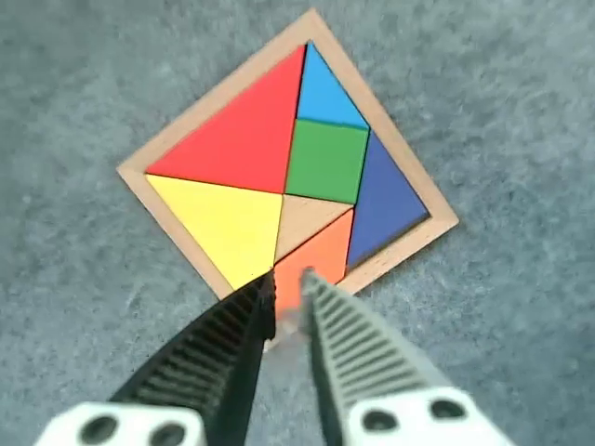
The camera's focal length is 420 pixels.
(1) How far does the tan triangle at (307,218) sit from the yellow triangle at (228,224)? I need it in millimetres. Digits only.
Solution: 39
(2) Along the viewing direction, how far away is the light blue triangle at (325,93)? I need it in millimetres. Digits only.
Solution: 194
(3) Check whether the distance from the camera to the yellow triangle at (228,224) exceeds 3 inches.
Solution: yep
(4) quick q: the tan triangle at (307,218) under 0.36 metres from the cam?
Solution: yep
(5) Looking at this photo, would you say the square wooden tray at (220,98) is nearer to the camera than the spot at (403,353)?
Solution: nope
